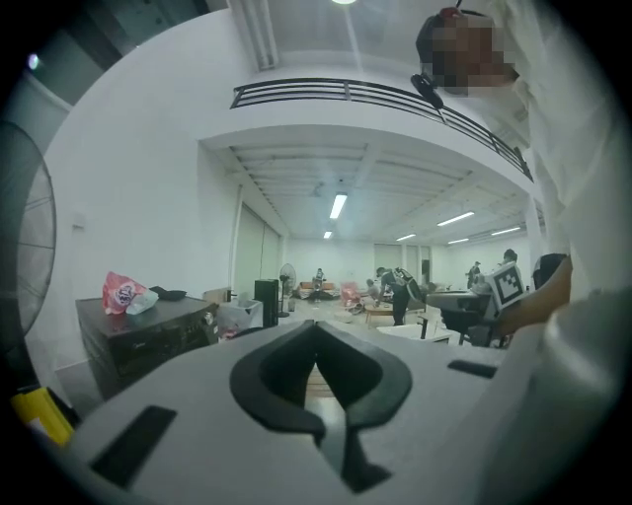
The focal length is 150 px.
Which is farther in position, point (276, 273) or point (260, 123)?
point (276, 273)

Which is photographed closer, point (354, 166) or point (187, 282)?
point (187, 282)

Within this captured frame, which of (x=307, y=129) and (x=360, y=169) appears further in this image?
(x=360, y=169)

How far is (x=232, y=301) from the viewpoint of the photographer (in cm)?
205.9

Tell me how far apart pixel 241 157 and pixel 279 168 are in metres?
0.634

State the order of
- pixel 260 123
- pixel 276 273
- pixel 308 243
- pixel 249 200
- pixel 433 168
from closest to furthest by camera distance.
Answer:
pixel 260 123, pixel 433 168, pixel 249 200, pixel 276 273, pixel 308 243

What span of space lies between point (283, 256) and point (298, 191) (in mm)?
3653

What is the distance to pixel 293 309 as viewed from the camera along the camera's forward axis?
452.1 centimetres

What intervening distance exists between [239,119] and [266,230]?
3429mm

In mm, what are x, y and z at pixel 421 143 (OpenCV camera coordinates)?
(1144, -1154, 1194)

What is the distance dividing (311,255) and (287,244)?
1200 millimetres

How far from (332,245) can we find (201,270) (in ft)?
17.739

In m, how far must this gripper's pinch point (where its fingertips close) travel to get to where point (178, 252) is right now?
1.733

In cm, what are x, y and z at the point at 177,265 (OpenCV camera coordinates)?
(-137.0, 15.8, 115.8)

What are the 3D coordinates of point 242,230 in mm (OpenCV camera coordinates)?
(-1538, -417, 2942)

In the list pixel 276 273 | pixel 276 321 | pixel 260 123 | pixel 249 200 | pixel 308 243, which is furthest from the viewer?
pixel 308 243

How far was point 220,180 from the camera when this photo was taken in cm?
176.0

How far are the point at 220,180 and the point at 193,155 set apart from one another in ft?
1.934

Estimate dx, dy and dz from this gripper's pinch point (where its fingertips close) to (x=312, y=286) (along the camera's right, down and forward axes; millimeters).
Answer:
(-126, 1563, 6311)

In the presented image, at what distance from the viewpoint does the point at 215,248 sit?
1.811 metres

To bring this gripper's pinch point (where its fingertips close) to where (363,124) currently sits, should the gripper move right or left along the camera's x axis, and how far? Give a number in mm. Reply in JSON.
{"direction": "right", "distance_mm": 462}

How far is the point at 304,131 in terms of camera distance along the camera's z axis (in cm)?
125.6

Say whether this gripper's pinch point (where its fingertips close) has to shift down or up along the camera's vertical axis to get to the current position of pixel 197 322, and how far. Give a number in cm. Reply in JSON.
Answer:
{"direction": "down", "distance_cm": 29.7}

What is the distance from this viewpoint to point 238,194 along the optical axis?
7.560 ft

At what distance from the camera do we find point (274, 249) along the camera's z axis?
546.1cm

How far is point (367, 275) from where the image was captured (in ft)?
20.594

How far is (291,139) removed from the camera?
1.360 meters
